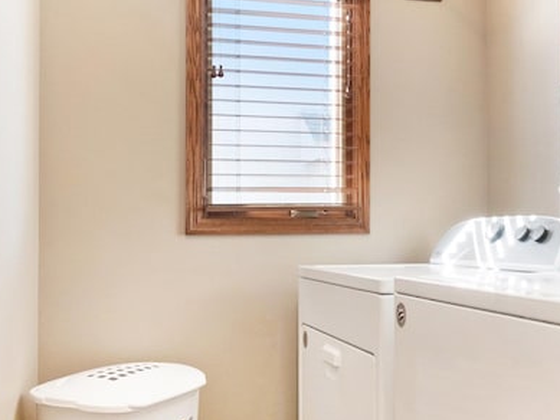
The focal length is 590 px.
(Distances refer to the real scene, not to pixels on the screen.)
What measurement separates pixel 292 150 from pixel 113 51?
0.72 m

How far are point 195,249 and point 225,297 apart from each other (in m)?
0.20

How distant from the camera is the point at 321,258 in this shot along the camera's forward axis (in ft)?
7.31

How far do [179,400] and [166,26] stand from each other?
1.27 meters

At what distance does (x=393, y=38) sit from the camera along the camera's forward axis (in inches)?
91.8

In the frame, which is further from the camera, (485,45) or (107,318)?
(485,45)

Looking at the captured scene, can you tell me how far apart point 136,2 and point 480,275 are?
1472 mm

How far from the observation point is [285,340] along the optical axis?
7.17ft

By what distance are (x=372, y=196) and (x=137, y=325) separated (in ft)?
3.26

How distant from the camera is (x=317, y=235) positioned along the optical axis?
7.31 feet

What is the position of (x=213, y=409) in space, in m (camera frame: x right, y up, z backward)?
(-0.24, -0.72, -2.10)

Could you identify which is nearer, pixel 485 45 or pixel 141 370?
pixel 141 370

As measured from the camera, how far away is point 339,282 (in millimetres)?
1688

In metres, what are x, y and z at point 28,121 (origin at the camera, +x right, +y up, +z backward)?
(-0.76, 0.27, -1.80)

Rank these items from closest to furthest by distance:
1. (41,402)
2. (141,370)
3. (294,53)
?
(41,402)
(141,370)
(294,53)

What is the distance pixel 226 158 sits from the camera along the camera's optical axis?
7.12 ft

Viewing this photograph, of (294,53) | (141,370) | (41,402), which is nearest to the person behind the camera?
(41,402)

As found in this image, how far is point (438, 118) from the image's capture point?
2371mm

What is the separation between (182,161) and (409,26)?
1.04 meters

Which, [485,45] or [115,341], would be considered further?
[485,45]

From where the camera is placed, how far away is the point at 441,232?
2344 mm

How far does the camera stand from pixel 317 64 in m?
2.26

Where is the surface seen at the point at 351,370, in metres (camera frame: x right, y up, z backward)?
(0.20, -0.44, -1.59)
